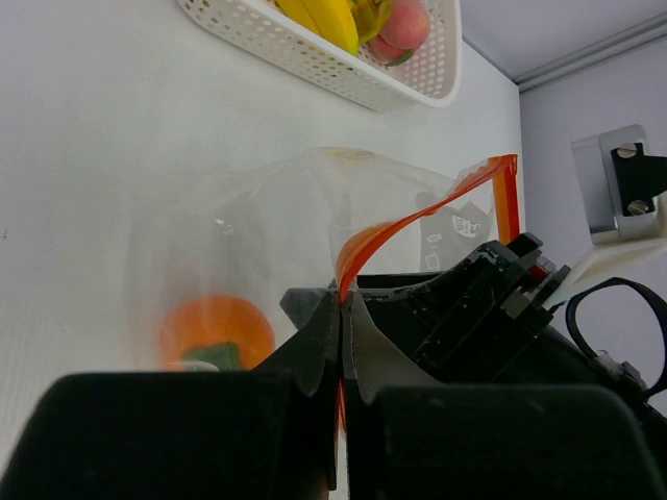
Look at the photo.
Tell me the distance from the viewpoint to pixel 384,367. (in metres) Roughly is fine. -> Around 0.08 metres
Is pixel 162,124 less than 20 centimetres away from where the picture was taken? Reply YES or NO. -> NO
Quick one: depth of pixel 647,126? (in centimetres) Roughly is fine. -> Around 67 centimetres
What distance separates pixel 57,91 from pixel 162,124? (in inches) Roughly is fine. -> Around 3 inches
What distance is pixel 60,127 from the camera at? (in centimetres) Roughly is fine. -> Around 29 centimetres
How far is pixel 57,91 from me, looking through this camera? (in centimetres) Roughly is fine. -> Around 29 centimetres
